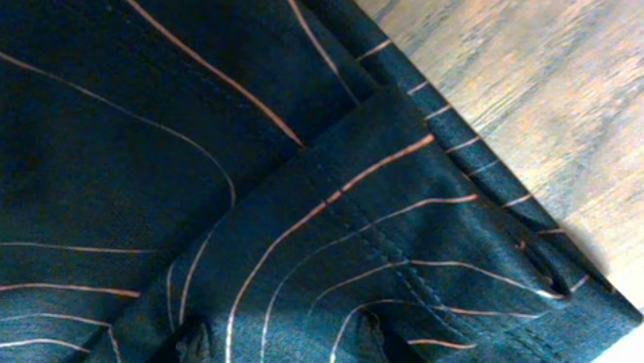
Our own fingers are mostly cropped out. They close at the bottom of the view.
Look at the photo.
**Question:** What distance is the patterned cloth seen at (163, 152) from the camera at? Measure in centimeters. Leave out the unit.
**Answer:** 8.5

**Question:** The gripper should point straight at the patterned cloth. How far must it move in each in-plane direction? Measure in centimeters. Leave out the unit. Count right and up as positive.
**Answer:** (-2.3, +4.2)

